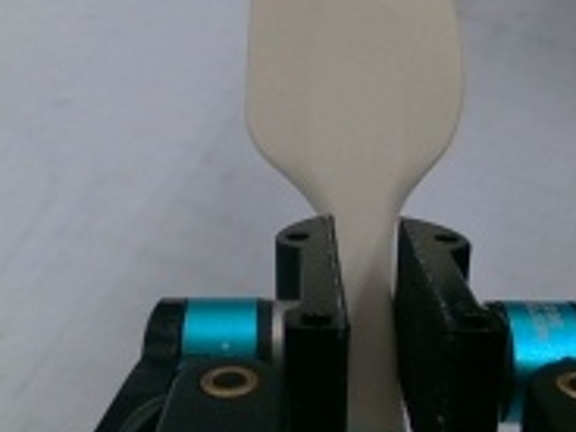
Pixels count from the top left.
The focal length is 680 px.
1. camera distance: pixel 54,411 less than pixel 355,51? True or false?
False
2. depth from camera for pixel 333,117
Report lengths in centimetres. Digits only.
12.3
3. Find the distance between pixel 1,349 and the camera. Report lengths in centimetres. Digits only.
18.0
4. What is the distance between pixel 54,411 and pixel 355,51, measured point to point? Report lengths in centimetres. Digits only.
11.5
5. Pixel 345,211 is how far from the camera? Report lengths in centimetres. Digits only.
11.1
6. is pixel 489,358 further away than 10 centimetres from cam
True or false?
False
